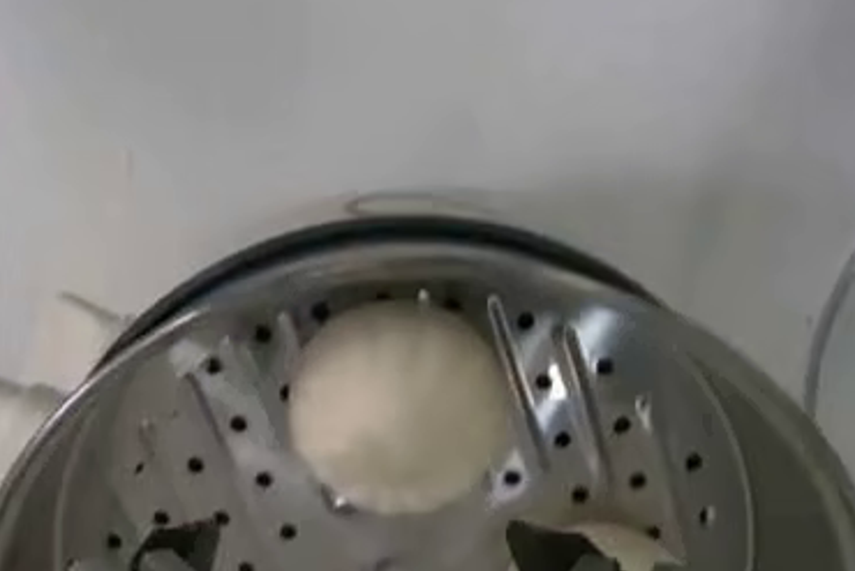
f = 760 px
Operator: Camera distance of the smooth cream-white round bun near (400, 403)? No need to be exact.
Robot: 0.24 meters
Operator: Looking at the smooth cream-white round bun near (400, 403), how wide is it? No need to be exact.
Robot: 0.08 meters
